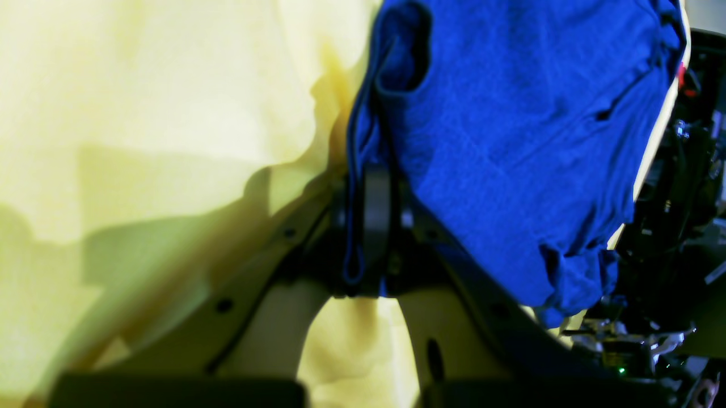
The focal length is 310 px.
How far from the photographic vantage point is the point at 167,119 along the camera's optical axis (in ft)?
0.260

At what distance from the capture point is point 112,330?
85 millimetres

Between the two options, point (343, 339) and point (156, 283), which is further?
point (343, 339)

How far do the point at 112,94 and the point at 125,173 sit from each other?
0.019 m

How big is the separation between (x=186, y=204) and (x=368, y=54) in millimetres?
78

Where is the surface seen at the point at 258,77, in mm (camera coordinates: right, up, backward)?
(-32, 38, -90)

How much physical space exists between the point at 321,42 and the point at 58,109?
69 mm

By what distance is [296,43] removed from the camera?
9.4 centimetres

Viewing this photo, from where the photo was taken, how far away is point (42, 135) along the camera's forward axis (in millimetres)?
66

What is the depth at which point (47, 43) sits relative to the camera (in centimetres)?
6.3

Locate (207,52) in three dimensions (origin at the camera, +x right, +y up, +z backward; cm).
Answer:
(-4.3, 4.1, -8.1)

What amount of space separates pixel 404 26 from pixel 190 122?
80 millimetres

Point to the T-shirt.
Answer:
(510, 142)

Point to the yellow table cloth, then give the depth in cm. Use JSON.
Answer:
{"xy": [142, 114], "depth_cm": 7.6}

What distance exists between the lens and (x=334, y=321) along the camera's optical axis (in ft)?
0.446

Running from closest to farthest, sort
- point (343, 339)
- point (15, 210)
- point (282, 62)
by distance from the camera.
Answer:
point (15, 210)
point (282, 62)
point (343, 339)

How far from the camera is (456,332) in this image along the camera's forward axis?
68 millimetres

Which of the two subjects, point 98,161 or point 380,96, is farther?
point 380,96

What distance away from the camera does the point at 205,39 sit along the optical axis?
0.080 m
